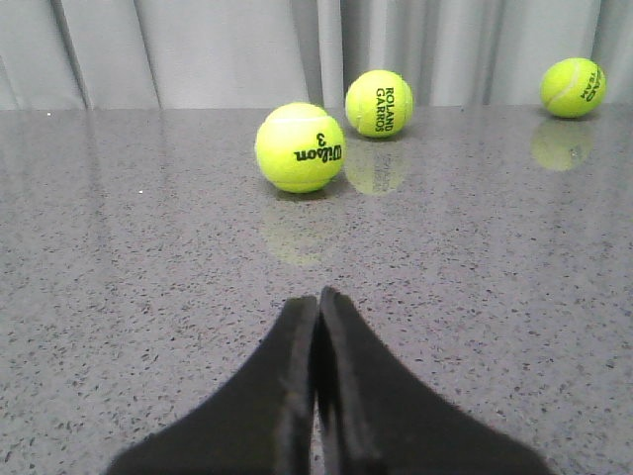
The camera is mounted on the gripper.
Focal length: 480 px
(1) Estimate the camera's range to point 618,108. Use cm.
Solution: ~59.4 centimeters
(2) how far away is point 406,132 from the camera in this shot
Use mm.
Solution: ~527 millimeters
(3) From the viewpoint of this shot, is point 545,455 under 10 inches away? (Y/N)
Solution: Y
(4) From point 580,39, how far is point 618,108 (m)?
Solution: ~0.096 meters
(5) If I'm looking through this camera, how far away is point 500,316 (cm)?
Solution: ~23.8 centimeters
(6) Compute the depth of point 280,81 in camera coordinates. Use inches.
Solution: ~24.5 inches
